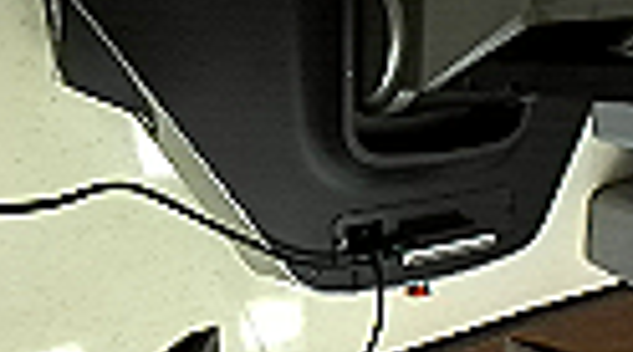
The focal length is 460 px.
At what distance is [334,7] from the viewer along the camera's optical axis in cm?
40.3

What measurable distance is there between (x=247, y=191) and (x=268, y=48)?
12.6 cm

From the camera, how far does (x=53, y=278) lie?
678mm

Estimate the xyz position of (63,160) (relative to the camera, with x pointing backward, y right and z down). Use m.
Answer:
(-0.647, -0.365, -0.022)

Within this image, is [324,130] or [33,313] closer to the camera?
[324,130]

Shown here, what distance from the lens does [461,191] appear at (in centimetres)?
49.9

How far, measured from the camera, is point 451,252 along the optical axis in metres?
0.468

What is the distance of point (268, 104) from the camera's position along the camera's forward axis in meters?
0.400

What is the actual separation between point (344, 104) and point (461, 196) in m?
0.182

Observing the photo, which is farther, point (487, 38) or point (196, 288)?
point (196, 288)

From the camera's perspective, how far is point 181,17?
1.208 ft

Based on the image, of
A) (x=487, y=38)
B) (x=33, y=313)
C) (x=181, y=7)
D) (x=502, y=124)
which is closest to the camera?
(x=487, y=38)

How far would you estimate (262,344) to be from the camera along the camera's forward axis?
2.807 feet

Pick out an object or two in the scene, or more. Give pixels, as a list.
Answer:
- cable (48, 206)

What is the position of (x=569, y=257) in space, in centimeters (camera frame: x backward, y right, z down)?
(-117.6, 60.8, 19.6)

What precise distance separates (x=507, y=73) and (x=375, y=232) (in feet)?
0.694

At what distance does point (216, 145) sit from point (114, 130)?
1.146 feet

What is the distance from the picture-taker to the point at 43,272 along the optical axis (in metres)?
0.671
